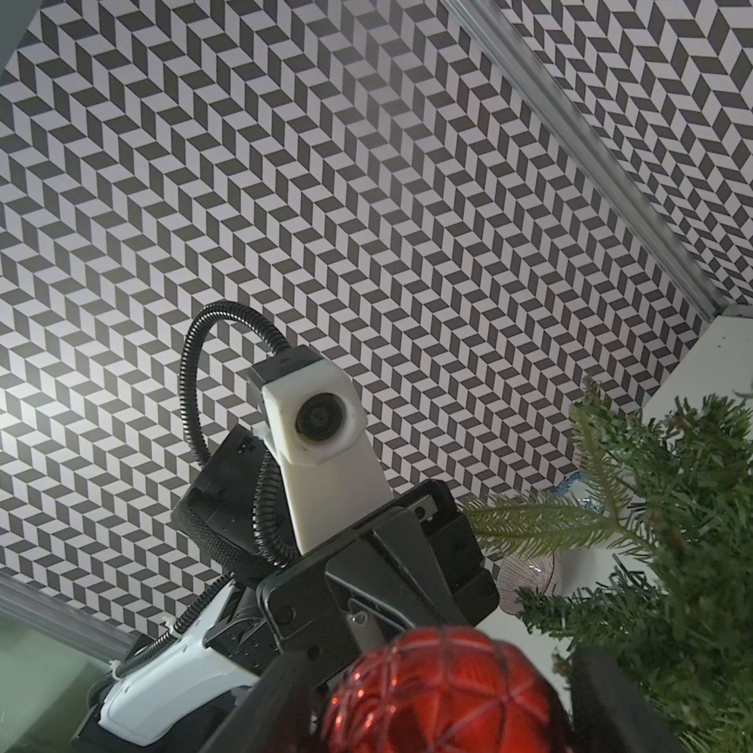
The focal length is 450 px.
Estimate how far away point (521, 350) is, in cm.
73.2
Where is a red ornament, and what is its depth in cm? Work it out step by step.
Location: (445, 722)
Endpoints: (323, 713), (564, 713)
Apparent span = 564 - 323 = 241 px
True span ≈ 4.3 cm
Depth = focal length × true span / apparent span = 450 × 4.3 / 241 = 8.0 cm
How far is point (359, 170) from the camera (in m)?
0.617
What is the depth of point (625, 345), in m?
0.760
